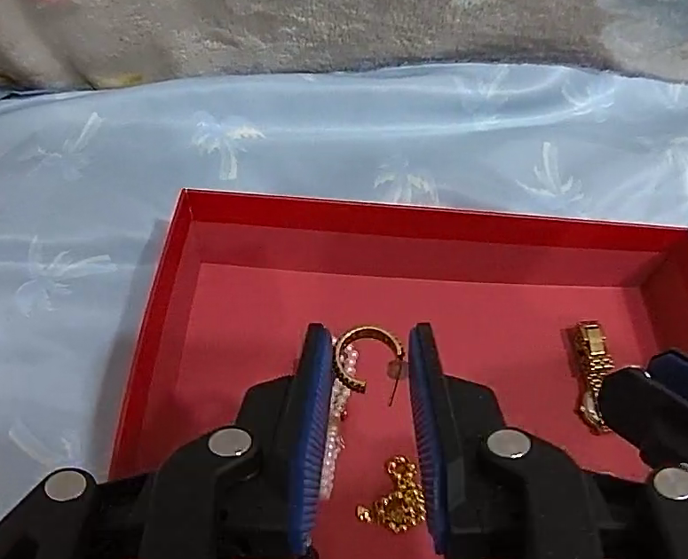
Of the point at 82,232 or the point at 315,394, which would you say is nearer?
the point at 315,394

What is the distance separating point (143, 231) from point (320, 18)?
0.514ft

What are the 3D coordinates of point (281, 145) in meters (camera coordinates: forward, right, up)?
(0.287, -0.034, 0.072)

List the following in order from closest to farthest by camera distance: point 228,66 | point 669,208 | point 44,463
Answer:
1. point 44,463
2. point 669,208
3. point 228,66

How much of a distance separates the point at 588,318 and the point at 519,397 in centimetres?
6.0

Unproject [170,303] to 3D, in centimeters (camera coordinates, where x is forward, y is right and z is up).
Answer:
(21.1, -6.9, -1.1)

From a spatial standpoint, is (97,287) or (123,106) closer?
(97,287)

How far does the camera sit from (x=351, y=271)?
0.840 ft

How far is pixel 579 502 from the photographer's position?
0.223 ft

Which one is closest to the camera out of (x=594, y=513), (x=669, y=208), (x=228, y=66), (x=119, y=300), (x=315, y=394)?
(x=594, y=513)

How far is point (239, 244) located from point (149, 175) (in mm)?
70

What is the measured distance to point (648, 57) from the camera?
0.309m

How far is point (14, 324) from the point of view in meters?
0.221

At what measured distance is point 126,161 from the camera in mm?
270

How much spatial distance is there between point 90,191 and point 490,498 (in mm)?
250

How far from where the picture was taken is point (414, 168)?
0.274m

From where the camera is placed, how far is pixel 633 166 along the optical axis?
27.6 centimetres

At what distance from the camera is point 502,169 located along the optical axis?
10.97 inches

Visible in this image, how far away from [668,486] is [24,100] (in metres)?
0.368

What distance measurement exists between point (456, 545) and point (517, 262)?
0.196 m

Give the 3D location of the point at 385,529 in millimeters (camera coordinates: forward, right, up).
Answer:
(194, 15, -96)

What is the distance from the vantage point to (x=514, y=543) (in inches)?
2.83

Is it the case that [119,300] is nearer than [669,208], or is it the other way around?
[119,300]
